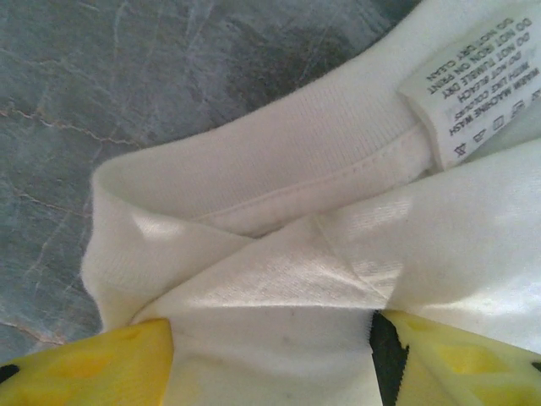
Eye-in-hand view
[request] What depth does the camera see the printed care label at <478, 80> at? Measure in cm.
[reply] 7.1cm.
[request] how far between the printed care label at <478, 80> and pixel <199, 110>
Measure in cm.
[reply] 6.2cm.
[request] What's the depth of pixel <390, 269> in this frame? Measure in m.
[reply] 0.088m.
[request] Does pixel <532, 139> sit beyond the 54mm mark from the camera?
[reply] Yep.
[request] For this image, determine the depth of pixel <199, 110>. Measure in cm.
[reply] 7.9cm.
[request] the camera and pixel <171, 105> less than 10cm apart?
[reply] Yep.
